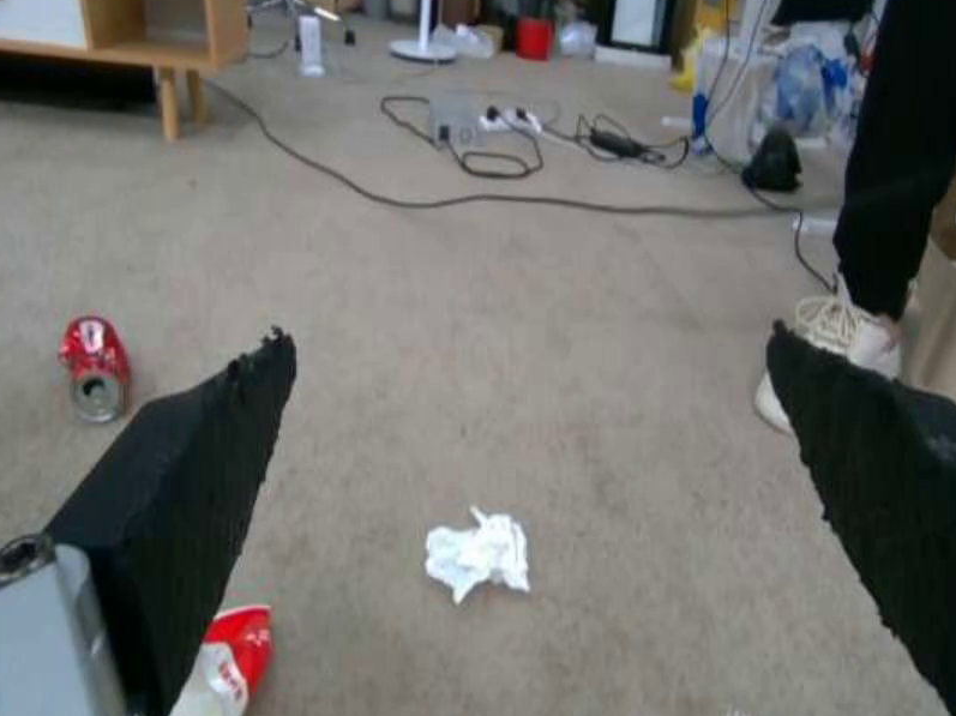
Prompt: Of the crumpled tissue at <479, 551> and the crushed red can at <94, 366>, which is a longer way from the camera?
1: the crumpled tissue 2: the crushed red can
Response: 2

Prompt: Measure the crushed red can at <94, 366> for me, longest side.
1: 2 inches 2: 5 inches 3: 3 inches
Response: 2

